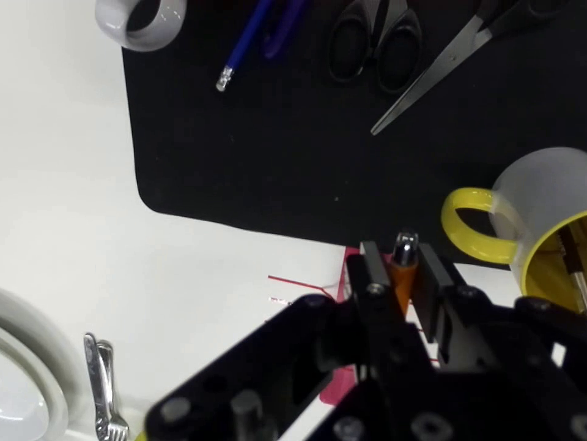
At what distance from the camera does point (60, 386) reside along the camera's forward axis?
0.524 meters

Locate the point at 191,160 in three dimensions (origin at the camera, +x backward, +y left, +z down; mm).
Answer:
(-341, 81, -48)

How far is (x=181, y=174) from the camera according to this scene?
35.0 cm

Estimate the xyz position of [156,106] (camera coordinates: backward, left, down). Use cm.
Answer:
(-32.7, 10.4, -8.8)

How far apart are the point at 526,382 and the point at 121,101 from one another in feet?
1.100

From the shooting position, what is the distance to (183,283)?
406mm

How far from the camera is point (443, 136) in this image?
28.7 centimetres

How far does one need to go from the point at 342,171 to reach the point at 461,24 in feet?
0.404

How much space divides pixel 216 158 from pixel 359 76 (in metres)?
0.128

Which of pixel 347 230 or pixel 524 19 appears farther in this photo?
pixel 347 230

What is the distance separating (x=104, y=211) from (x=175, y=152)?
0.100 metres

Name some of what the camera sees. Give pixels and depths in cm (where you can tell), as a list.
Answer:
- blue pencil [244, 43]: 28.2 cm
- orange pen [403, 282]
- black mat [272, 160]: 32.4 cm

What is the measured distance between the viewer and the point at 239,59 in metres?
0.288

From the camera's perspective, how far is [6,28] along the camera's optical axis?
328 mm

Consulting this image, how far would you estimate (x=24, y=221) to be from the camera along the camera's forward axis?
1.357 feet

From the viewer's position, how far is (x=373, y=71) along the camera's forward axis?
27.8 cm

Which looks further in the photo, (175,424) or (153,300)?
(153,300)

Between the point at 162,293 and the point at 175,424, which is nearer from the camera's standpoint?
the point at 175,424
